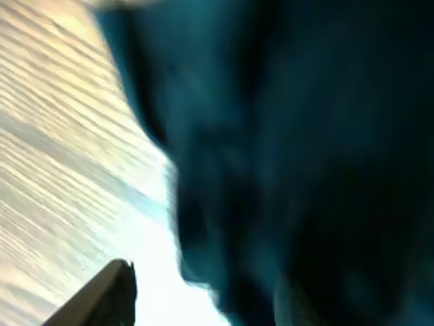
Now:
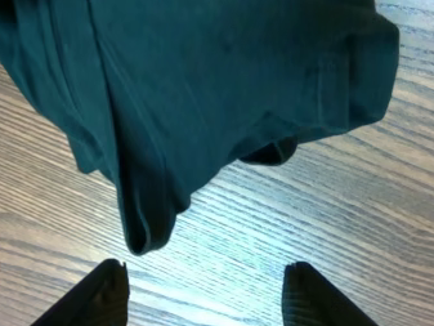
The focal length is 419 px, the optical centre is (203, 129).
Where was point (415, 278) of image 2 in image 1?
out of view
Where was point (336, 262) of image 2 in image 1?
out of view
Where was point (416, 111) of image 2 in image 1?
out of view
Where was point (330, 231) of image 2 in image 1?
out of view
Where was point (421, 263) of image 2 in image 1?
out of view
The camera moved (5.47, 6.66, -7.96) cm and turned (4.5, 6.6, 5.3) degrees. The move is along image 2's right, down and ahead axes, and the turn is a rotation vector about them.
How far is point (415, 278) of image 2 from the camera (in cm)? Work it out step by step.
Same point in image 1: out of view, so can't triangulate
Depth by eye ≈ 21.9 cm
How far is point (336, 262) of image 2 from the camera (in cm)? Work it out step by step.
Same point in image 1: out of view, so can't triangulate
Depth by eye ≈ 22.9 cm
